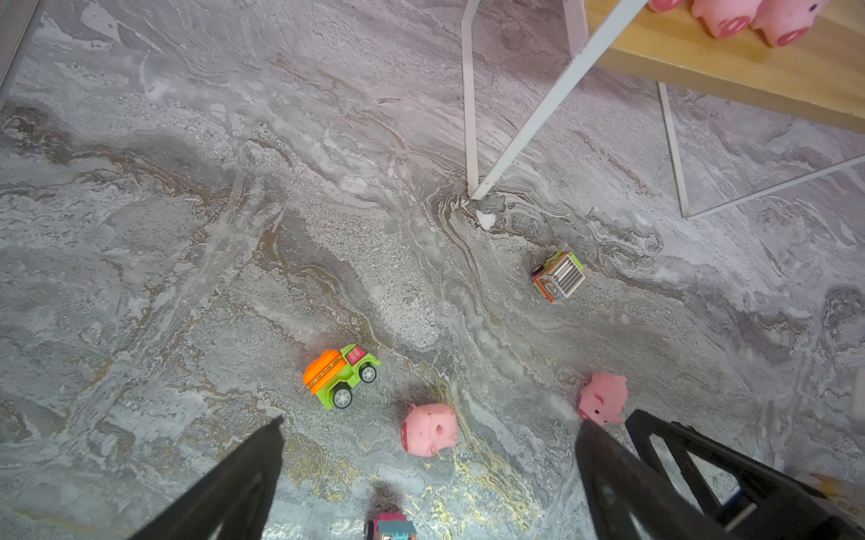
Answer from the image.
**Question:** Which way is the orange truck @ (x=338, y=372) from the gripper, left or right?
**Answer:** left

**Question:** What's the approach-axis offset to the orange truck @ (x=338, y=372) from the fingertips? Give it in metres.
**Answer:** 0.098 m

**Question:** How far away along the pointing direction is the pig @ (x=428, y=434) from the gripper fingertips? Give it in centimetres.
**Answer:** 8.0 cm

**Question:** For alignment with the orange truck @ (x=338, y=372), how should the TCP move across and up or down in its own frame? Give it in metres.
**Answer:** 0.065 m left, then 0.073 m down

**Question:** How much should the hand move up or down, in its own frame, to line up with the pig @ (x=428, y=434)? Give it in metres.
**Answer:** 0.111 m down

